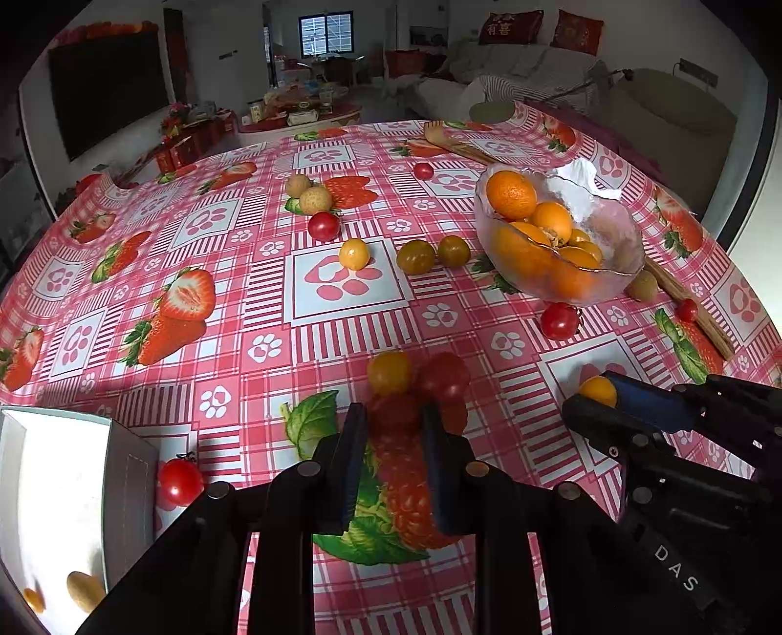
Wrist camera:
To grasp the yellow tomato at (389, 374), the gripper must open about 1.9cm.
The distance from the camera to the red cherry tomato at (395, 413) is 12.3cm.
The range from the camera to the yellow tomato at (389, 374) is 12.5cm.
